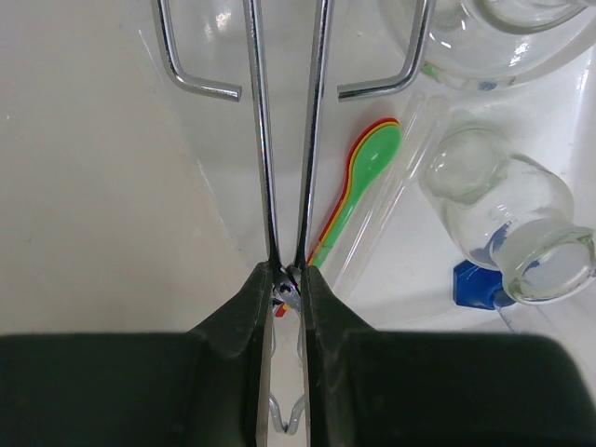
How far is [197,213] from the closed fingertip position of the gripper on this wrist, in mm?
76

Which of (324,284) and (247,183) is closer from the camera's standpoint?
(324,284)

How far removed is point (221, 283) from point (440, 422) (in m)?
0.211

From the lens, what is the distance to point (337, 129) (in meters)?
0.176

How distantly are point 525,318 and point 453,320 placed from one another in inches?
1.96

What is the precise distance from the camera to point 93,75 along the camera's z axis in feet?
0.510

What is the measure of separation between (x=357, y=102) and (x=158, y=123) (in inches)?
3.65

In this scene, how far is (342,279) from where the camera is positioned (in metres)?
0.236

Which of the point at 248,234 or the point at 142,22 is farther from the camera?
the point at 248,234

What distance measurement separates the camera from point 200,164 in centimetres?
18.3

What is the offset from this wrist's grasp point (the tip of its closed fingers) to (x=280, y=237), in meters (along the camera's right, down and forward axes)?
(-0.005, -0.012, 0.059)

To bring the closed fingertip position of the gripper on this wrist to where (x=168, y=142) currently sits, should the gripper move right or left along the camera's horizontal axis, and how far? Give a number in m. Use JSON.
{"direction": "left", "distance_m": 0.058}

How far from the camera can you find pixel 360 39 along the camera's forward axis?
15.3 cm

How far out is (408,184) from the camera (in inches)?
7.74

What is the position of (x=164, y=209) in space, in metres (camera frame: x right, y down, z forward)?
(-0.069, -0.010, 0.197)

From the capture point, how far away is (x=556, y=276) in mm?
132

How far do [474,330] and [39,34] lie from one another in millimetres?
312

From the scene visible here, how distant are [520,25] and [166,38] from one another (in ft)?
0.397

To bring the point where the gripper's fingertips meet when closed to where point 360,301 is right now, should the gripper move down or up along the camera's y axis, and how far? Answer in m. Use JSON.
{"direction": "down", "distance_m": 0.032}

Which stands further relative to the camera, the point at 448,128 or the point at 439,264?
the point at 439,264

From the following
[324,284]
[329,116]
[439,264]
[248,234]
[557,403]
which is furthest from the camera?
[439,264]

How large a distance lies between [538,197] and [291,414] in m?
0.282

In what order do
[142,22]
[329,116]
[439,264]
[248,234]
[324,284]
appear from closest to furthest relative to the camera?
[324,284], [142,22], [329,116], [248,234], [439,264]

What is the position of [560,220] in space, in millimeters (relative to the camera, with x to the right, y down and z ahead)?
(92, -3, 124)

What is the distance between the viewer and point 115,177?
184 mm

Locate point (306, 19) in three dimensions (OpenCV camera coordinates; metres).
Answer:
(0.006, -0.085, 0.147)

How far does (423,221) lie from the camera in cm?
21.2
